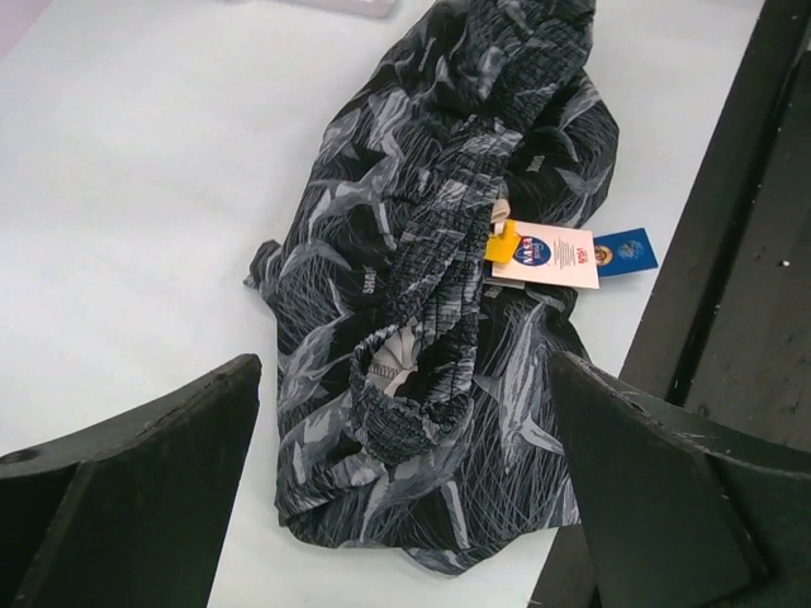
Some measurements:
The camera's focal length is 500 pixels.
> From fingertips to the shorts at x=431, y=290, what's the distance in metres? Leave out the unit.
0.160
